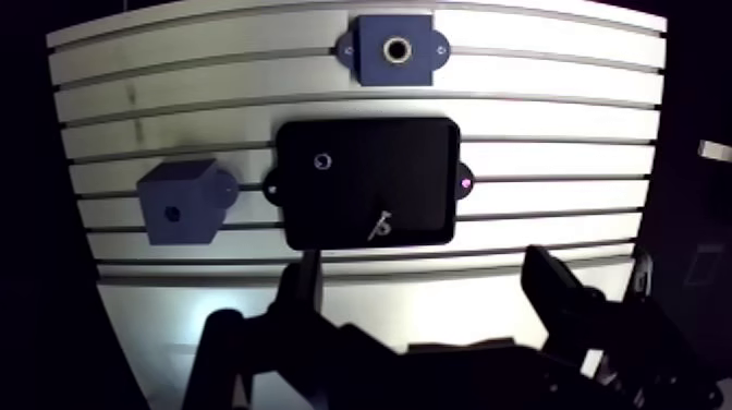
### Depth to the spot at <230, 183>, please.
It's roughly 46.9 cm from the lens.

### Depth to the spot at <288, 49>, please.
It's roughly 41.8 cm from the lens.

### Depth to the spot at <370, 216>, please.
It's roughly 48.5 cm from the lens.

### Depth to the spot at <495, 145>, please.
It's roughly 46.4 cm from the lens.

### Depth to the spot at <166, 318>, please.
It's roughly 54.2 cm from the lens.

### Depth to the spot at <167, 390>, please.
It's roughly 60.9 cm from the lens.

